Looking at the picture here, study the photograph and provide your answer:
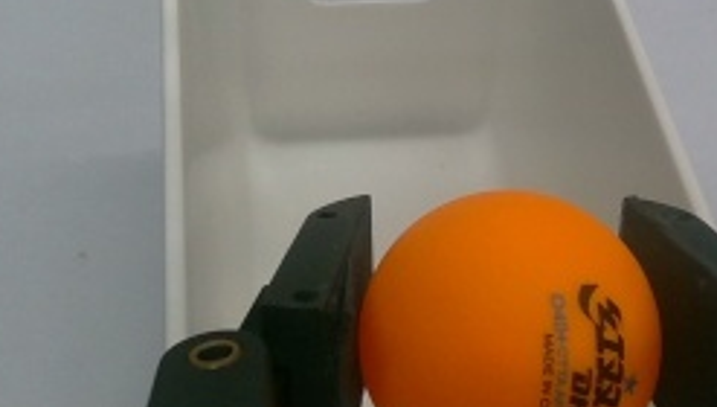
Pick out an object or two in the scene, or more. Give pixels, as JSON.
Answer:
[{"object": "orange ball", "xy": [512, 338]}]

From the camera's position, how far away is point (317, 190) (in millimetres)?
222

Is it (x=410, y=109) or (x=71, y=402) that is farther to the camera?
(x=410, y=109)

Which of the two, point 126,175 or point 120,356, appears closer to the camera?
point 120,356

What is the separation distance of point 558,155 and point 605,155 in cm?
2.8

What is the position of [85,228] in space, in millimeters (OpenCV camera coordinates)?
(-89, 9, 219)

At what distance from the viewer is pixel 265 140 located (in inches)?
8.97

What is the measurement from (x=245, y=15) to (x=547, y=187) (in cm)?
10.1

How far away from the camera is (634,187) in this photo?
0.431 feet

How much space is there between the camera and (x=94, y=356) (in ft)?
0.648

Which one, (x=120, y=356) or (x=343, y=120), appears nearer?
(x=120, y=356)

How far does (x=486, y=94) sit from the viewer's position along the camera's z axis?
0.718ft

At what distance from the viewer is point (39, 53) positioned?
0.256m

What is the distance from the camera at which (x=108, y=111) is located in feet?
0.797

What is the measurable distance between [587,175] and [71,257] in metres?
0.163

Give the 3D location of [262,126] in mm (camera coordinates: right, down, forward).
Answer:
(-32, -26, 224)

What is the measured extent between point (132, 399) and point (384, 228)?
0.307 ft

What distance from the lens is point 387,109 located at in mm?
223
